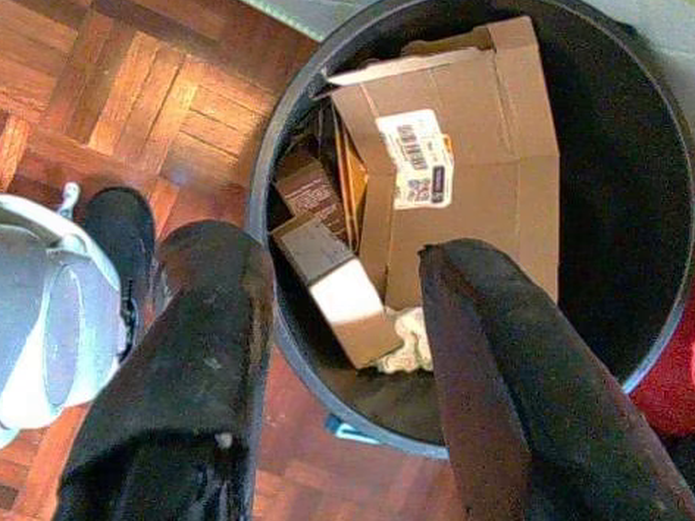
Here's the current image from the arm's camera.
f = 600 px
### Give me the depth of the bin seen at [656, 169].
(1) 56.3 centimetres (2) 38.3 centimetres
2

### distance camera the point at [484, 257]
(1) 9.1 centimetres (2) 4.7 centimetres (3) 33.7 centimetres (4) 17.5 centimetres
1

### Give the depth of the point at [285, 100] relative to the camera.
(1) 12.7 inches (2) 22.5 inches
1

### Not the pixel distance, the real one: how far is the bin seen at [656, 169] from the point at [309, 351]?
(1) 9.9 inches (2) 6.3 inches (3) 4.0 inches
1

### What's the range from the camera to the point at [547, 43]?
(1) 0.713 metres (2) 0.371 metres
2

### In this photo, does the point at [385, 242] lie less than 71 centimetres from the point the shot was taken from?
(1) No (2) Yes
2

